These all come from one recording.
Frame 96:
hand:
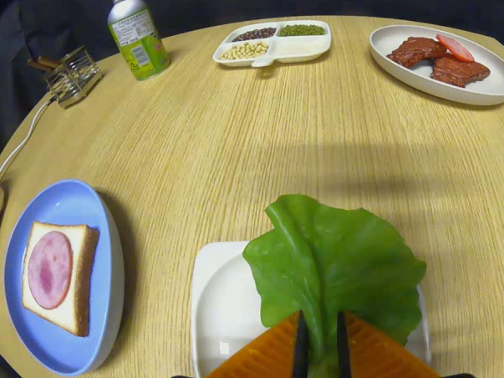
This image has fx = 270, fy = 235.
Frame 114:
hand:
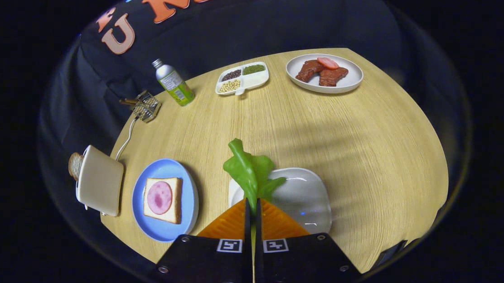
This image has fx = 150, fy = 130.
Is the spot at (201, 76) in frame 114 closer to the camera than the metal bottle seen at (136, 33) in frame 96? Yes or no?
No.

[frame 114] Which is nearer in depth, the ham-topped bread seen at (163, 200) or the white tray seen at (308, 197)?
The white tray.

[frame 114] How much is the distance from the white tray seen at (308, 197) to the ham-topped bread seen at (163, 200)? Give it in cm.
25.4 cm.

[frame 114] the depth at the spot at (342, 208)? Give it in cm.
16.2 cm.

